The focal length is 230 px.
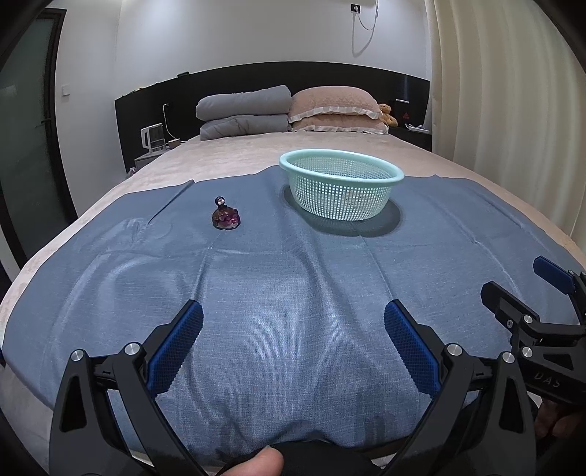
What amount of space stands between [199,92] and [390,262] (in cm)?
193.1

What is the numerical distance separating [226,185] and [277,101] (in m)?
1.078

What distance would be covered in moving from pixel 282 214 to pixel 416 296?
22.4cm

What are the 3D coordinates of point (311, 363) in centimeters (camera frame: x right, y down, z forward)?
(1.5, 10.0, 16.1)

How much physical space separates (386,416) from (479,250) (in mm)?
286

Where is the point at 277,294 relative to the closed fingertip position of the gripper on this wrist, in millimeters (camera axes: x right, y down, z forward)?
(-15, 21, 87)

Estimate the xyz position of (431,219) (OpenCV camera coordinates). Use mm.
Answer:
(242, -32, 341)

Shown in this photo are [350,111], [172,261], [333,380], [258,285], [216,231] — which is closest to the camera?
[333,380]

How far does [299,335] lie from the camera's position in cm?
18.1

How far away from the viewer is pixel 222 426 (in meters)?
0.115

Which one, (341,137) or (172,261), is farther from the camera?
(341,137)

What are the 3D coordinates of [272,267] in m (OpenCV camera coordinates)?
(-0.023, 0.032, 0.249)

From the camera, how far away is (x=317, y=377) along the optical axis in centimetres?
15.0

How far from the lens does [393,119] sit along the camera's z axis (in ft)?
5.096

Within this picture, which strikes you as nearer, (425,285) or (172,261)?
(425,285)

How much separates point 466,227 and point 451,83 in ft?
5.177

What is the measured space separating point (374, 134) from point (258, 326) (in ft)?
4.664

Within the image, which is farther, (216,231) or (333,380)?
(216,231)

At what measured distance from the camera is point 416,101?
155.8 cm

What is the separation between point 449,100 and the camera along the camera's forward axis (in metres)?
1.120

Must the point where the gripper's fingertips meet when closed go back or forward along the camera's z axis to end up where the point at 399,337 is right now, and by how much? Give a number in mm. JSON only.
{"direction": "back", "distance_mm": 46}

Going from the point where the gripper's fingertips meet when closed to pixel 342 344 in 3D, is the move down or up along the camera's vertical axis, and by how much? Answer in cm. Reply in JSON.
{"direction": "down", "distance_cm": 5.4}

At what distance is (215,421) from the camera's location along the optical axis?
0.118m

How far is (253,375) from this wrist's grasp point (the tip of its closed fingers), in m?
0.082

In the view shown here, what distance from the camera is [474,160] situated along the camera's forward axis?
42.72 inches

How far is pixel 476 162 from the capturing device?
1070 millimetres

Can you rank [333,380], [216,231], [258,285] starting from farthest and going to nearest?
[216,231], [258,285], [333,380]
